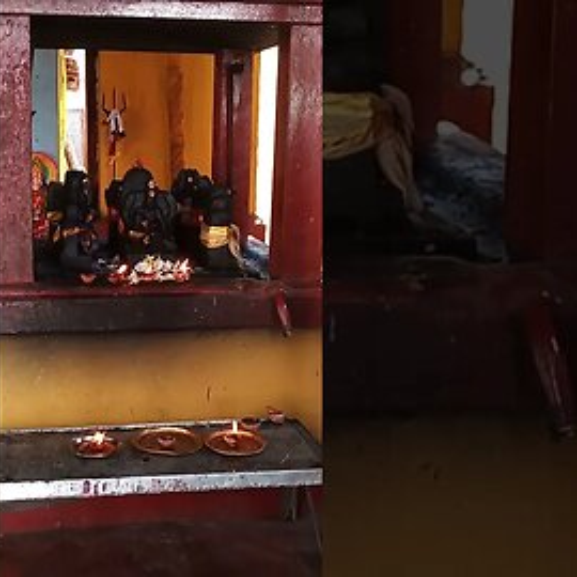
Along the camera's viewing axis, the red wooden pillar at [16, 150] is 4.68m out.
